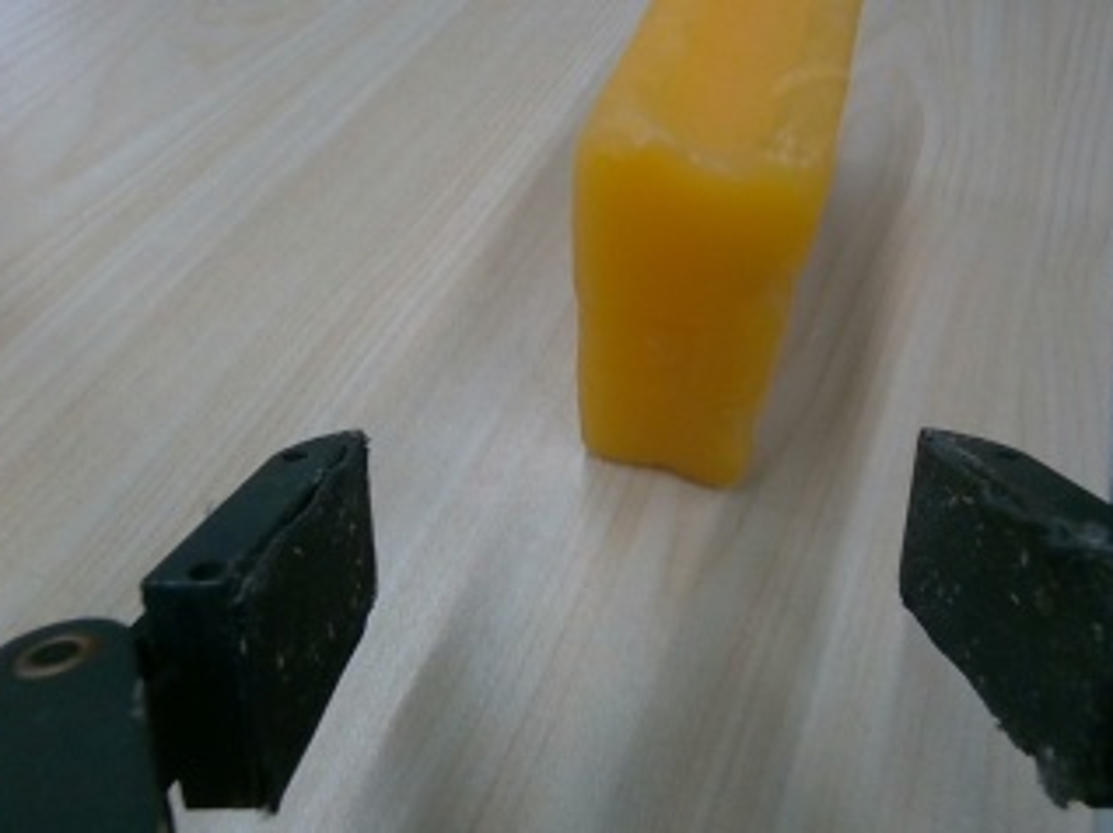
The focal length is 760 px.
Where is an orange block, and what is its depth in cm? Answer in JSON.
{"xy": [708, 134], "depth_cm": 9.8}
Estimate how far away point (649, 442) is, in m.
0.14
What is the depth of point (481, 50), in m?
0.23
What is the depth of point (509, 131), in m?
0.20
